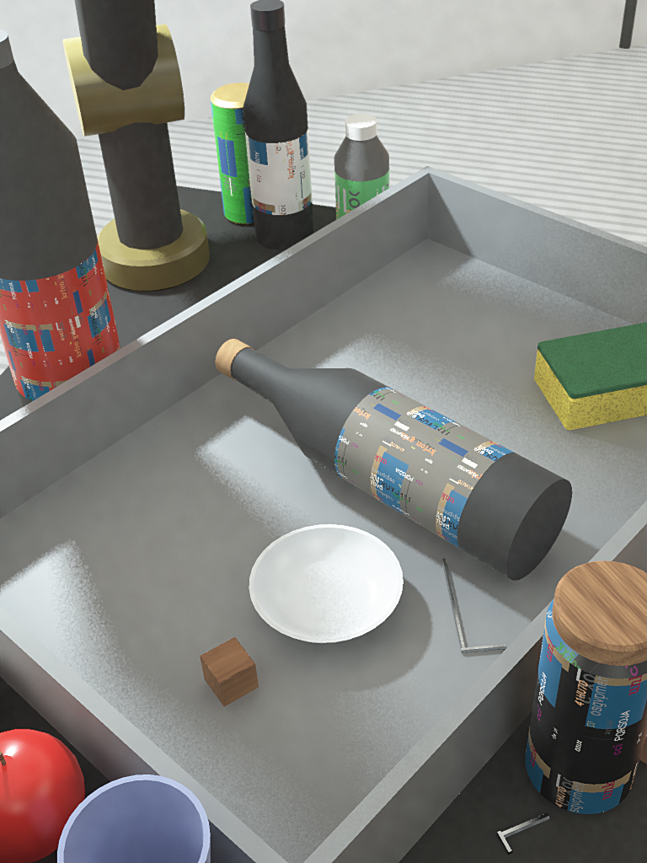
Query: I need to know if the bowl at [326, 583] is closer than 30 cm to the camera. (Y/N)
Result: N
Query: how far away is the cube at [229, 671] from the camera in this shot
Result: 64.4 cm
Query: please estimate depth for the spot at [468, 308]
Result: 96.3 cm
